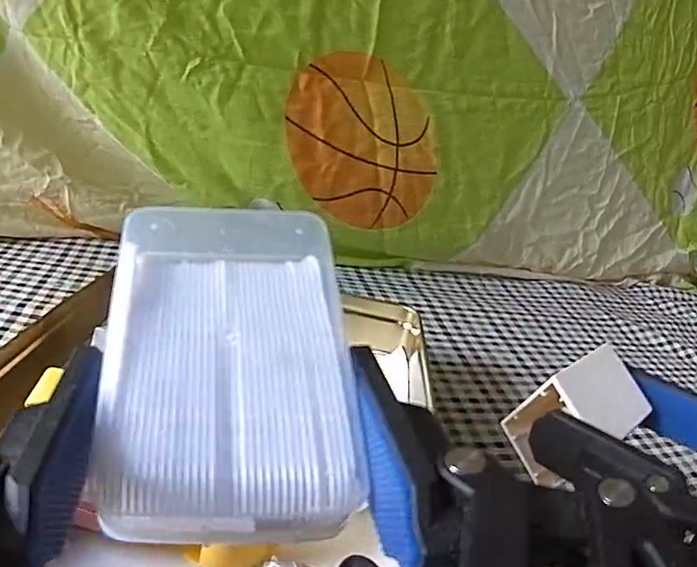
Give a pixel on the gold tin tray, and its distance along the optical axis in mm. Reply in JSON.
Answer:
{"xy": [400, 343], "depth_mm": 359}

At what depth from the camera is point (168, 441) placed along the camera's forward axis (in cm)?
9.5

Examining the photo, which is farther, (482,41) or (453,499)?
(482,41)

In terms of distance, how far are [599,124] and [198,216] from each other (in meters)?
0.553

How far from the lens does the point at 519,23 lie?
0.471 m

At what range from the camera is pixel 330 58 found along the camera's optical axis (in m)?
0.431

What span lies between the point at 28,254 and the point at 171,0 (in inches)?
10.17

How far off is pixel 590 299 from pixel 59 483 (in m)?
0.610

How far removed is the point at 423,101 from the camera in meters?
0.473

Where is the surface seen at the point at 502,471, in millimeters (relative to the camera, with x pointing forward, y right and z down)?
(81, 26, 30)

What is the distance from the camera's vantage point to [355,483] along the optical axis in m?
0.102

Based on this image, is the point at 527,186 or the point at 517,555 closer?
the point at 517,555

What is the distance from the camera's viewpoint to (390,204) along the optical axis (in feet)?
1.649

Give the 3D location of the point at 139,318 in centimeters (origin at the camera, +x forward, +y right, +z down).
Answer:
(10.9, -4.5, 0.8)

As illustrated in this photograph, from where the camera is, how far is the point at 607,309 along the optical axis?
22.24 inches

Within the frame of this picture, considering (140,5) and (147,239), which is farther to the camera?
(140,5)

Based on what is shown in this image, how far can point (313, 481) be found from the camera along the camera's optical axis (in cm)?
9.9

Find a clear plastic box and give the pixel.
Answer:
[227, 378]

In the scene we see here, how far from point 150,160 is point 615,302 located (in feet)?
1.756
